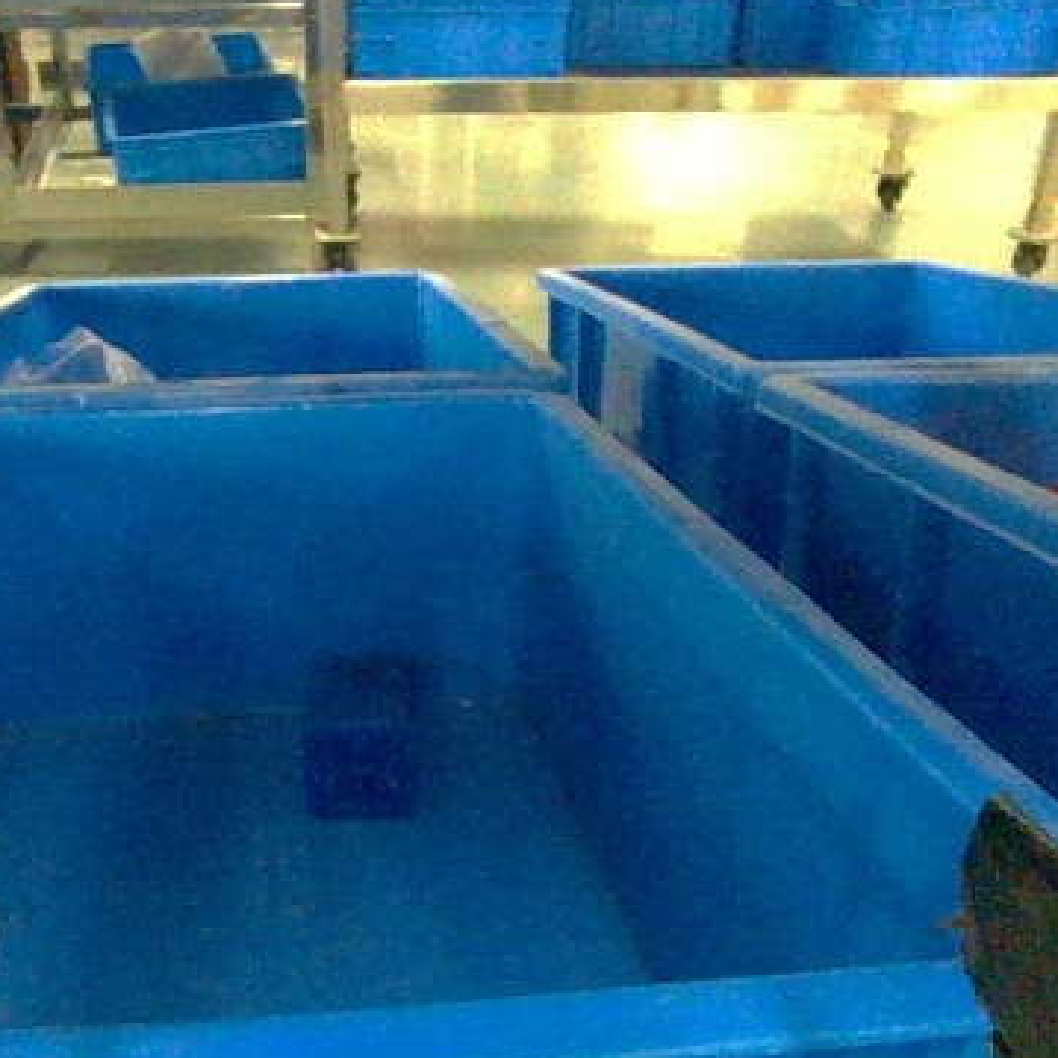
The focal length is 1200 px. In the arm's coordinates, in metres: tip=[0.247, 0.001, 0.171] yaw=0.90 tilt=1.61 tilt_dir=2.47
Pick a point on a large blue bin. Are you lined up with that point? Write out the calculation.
Large blue bin: pixel (281, 1056)
Going straight down, the gripper lands: below the picture
Gap right in the picture: about -0.019 m
Gap up in the picture: about 0.028 m
Picture right, in the arm's axes = (cos(yaw), sin(yaw)) = (cos(0.90), sin(0.90)) = (0.622, 0.783)
Picture up, in the arm's axes = (-sin(yaw), cos(yaw)) = (-0.783, 0.622)
Move = gap right * picture right + gap up * picture up = -0.019 * (0.622, 0.783) + 0.028 * (-0.783, 0.622) = (-0.034, 0.003) m
Goal = tip + move = (0.247, 0.001) + (-0.034, 0.003) = (0.213, 0.004) m
Distance to move = sqrt((-0.034)^2 + 0.003^2) = 0.034 m
Lined up (within 0.02 m)? 0.034 >= 0.02, so no
